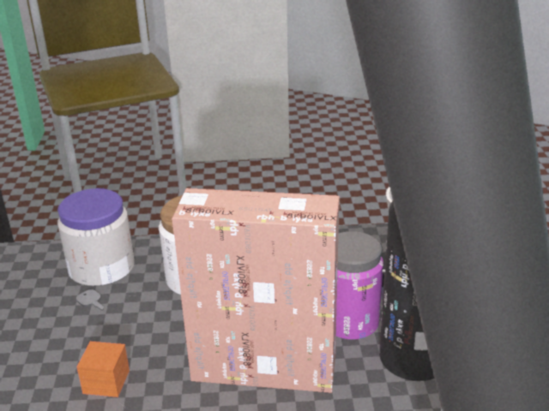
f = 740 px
the jar at pixel (x=95, y=236) camera range:
88cm.
3D dist the block at pixel (x=103, y=369) to the key at pixel (x=89, y=299):
17cm.
which farther the surface at (x=102, y=125) vs the key at pixel (x=89, y=299):
The surface at (x=102, y=125).
the block at pixel (x=103, y=369) camera depth:
75cm.
depth to the surface at (x=137, y=217):
273cm.
nearer item, the surface at (x=410, y=306) vs the surface at (x=424, y=325):
The surface at (x=424, y=325).
farther from camera (the surface at (x=371, y=77) vs the surface at (x=385, y=202)):
The surface at (x=385, y=202).
the surface at (x=515, y=110) camera distance:
32cm.
